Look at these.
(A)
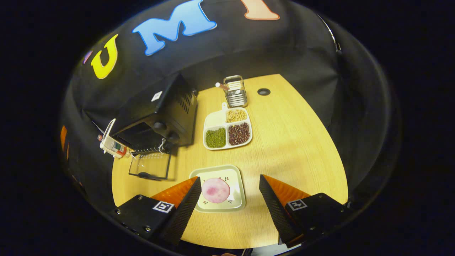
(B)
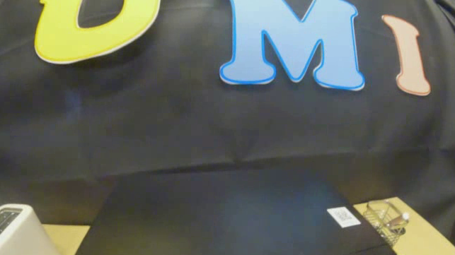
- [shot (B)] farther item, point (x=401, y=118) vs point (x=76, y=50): point (x=401, y=118)
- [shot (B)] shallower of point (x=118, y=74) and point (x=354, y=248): point (x=354, y=248)
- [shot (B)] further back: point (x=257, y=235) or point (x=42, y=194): point (x=42, y=194)
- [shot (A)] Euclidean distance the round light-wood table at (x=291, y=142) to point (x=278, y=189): 232 millimeters
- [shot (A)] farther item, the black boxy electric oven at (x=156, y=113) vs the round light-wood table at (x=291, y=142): the round light-wood table
